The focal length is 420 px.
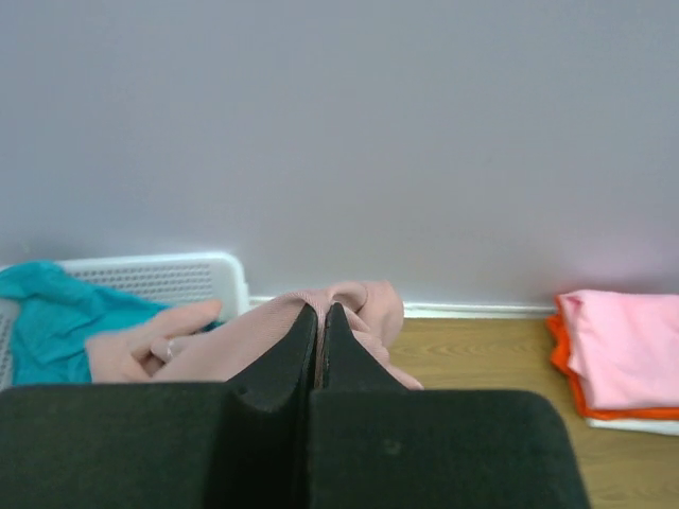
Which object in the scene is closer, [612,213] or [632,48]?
[632,48]

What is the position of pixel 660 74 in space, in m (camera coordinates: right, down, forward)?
(0.338, -0.196, 0.437)

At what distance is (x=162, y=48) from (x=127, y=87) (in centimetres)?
5.9

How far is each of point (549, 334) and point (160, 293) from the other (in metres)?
0.681

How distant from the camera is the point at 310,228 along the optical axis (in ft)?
1.929

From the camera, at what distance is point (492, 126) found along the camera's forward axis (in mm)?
473

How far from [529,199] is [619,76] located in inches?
7.09

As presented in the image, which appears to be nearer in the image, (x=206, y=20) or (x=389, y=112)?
(x=206, y=20)

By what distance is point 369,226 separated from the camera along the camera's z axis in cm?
59.4

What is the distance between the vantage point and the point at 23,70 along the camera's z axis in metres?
0.386

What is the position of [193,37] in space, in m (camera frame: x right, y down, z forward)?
(-0.135, -0.202, 0.374)

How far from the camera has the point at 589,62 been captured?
420 mm

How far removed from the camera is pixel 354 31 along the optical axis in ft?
1.245

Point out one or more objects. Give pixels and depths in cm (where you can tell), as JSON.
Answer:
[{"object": "white basket", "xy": [159, 271], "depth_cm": 61.6}, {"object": "dusty-pink shirt", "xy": [366, 318]}, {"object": "teal shirt", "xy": [47, 314], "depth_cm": 58.0}, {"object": "back wall", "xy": [340, 127], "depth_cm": 46.1}]

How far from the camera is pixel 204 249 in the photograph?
0.611 metres

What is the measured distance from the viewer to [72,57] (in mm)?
380

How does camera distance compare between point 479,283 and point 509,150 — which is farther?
point 479,283

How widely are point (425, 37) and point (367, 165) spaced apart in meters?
0.159
